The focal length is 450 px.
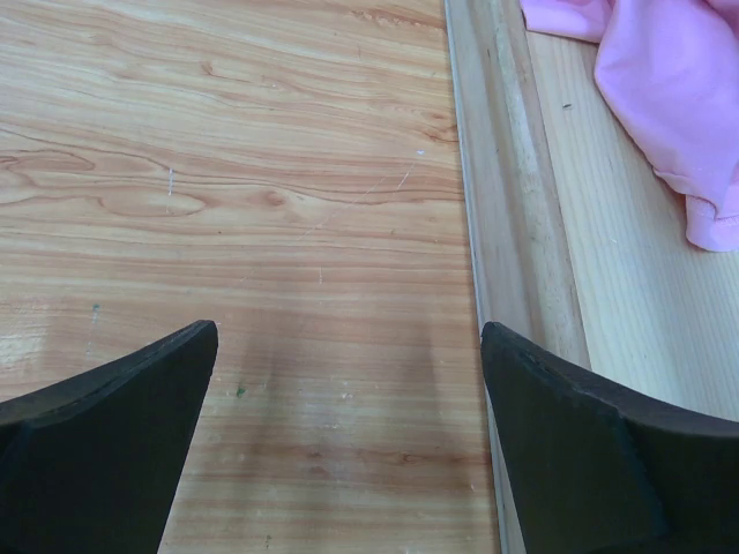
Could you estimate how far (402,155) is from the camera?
0.773 feet

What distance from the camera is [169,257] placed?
190mm

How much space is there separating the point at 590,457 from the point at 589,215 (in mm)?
192

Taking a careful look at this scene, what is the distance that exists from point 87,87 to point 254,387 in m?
0.164

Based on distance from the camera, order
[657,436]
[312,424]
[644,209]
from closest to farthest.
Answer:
[657,436] < [312,424] < [644,209]

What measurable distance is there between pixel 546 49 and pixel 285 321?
0.788 feet

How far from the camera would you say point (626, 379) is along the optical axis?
20.8cm

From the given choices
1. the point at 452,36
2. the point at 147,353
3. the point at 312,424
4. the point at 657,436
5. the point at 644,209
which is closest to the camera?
the point at 657,436

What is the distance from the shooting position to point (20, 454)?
66 millimetres

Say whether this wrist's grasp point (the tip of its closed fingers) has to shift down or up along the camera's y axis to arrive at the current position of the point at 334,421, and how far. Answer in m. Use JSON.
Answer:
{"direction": "down", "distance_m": 0.039}

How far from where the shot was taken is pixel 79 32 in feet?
0.729

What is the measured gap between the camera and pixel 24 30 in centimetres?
21.6

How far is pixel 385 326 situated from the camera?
198mm

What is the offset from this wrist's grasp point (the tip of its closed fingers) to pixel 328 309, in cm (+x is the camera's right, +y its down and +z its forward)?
(-1.0, -0.4, 4.7)

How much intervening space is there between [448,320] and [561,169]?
11.5 centimetres

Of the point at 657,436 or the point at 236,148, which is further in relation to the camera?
the point at 236,148

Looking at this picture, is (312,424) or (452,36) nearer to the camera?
(312,424)

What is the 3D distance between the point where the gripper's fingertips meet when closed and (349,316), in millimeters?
48

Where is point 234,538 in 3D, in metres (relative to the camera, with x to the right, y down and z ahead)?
(-0.046, 0.093, 0.157)

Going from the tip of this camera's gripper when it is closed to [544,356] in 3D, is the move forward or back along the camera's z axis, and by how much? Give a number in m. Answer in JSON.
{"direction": "back", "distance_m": 0.039}

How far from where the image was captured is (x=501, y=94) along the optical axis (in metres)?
0.203

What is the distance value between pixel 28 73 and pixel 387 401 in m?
0.223

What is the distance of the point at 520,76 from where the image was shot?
0.202m

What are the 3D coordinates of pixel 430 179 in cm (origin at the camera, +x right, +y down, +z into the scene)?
(3.3, -4.9, 23.4)

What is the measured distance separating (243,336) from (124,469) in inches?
3.59

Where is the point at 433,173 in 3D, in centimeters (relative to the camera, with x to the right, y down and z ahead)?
(3.5, -5.3, 23.6)

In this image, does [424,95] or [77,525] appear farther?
[424,95]
